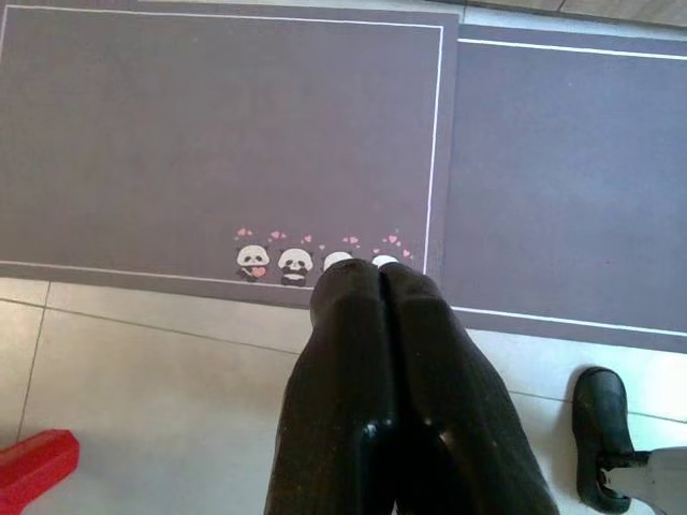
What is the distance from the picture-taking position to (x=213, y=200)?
2.148ft

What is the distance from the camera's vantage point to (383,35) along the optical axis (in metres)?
0.660

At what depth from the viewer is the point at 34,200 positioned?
2.214 ft

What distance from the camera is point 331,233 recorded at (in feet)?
2.106

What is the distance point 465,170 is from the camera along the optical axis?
64.4cm

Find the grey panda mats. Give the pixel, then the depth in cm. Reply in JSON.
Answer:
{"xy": [215, 129], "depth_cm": 66.2}

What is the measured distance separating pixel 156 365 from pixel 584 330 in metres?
0.630

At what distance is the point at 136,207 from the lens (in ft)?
2.174

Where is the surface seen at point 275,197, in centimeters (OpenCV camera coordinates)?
(-10.9, -8.9, 65.0)

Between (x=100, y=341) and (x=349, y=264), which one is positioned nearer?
(x=349, y=264)

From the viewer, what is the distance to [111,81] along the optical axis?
677mm

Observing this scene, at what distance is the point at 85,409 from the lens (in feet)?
2.166

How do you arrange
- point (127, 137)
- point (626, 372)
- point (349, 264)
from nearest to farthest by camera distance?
point (349, 264) < point (626, 372) < point (127, 137)

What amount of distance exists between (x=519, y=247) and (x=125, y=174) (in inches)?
23.69

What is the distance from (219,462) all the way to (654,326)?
657mm

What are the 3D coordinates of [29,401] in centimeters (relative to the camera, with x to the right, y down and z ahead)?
(-49.2, 22.2, 66.9)

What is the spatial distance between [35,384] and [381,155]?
0.636 m

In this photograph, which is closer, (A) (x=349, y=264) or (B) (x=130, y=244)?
(A) (x=349, y=264)
